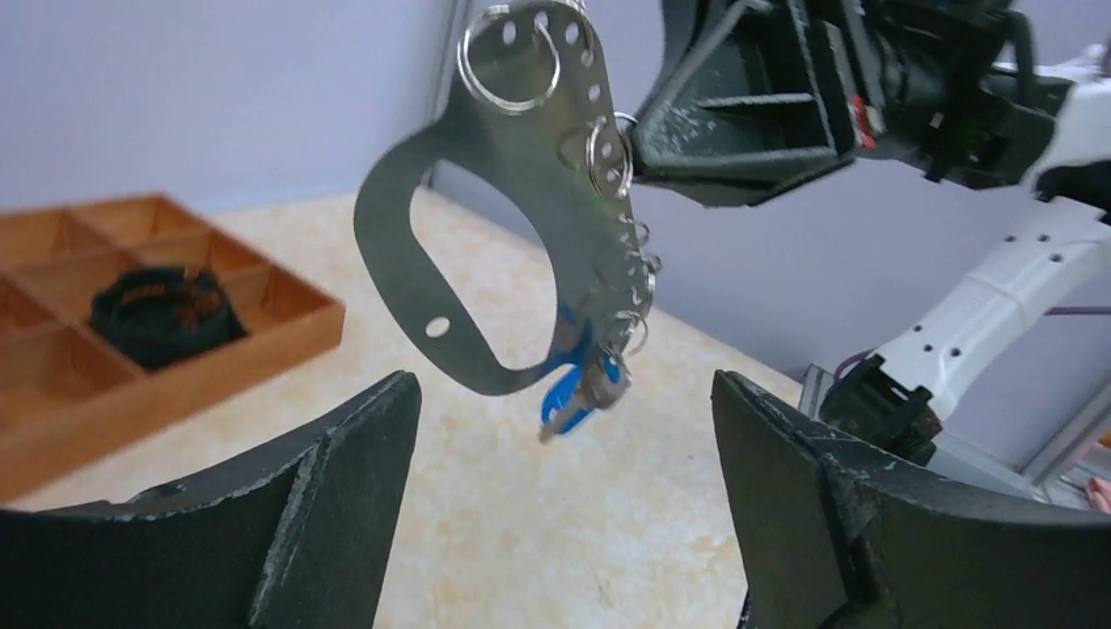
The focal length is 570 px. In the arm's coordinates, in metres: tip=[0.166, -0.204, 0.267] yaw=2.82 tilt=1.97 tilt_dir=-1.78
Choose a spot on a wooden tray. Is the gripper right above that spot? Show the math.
Wooden tray: at (117, 409)
Going straight down, the gripper lands: below the picture
Offset right in the picture ≈ -0.245 m
Offset up in the picture ≈ 0.167 m
Picture right, in the arm's axes = (cos(yaw), sin(yaw)) = (cos(2.82), sin(2.82)) = (-0.949, 0.316)
Picture up, in the arm's axes = (-sin(yaw), cos(yaw)) = (-0.316, -0.949)
Move = offset right × picture right + offset up × picture up = -0.245 × (-0.949, 0.316) + 0.167 × (-0.316, -0.949) = (0.180, -0.236) m
New position = tip + move = (0.166, -0.204) + (0.180, -0.236) = (0.346, -0.440) m
Distance to move = √(0.180² + (-0.236)²) = 0.297 m
Lined up (within 0.02 m)? 0.297 ≥ 0.02, so no
